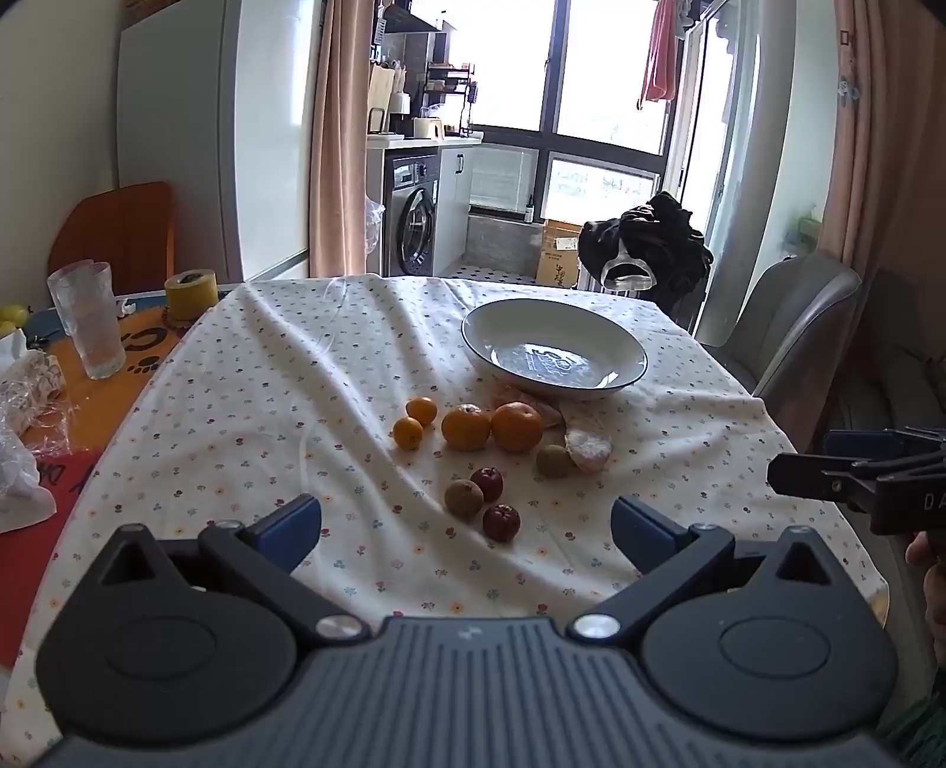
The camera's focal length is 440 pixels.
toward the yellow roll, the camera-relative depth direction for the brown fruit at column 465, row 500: farther
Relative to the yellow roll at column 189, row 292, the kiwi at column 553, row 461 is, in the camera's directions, 450 mm right, 193 mm down and 166 mm back.
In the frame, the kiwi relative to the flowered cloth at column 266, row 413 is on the right.
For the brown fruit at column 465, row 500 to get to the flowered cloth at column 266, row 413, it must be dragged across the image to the left.
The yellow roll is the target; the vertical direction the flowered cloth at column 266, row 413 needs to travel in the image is up.
